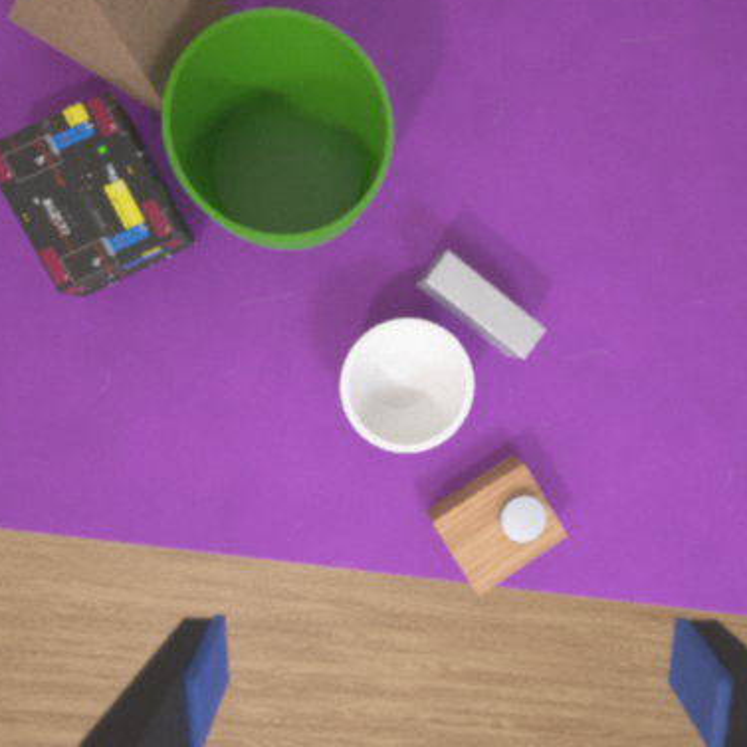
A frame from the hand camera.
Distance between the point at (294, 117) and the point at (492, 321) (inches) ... 7.0 in
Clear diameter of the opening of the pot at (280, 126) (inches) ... 4.1 in
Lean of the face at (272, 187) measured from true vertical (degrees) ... 90 deg
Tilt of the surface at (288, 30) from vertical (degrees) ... 1 deg
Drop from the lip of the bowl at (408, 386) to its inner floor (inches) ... 1.4 in
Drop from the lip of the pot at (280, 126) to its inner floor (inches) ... 3.3 in
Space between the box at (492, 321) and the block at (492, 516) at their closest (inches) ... 2.7 in
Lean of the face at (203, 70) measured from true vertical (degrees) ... 2 deg
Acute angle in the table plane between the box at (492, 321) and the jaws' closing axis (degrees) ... 37 deg
